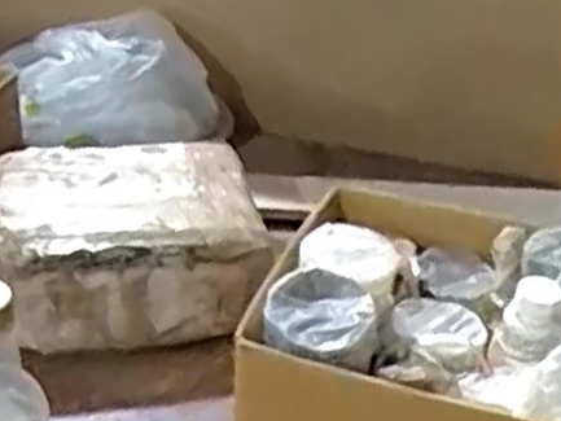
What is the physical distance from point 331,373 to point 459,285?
0.656ft

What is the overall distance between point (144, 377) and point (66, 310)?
0.08 m

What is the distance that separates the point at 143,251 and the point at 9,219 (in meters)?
0.12

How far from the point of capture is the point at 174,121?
3.608ft

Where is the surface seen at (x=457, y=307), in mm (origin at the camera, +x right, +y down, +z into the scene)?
(137, 75, 784)

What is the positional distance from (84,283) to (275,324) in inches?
7.98

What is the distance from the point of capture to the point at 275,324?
676 millimetres

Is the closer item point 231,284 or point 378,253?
point 378,253

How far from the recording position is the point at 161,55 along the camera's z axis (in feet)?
3.48

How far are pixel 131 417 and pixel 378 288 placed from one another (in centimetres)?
22.0

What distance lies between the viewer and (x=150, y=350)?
848mm

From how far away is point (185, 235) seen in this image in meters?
0.84

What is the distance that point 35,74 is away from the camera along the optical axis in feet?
3.52

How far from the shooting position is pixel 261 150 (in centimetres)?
112.2

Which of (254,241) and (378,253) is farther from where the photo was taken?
(254,241)

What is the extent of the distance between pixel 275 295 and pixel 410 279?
14.5 cm

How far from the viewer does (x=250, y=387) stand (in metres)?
0.68

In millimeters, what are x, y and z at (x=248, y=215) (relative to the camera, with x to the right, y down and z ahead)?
(-27, 5, 853)

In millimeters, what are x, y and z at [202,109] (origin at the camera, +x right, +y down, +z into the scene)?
(-83, -107, 1108)

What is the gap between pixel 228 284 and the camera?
84.3 centimetres
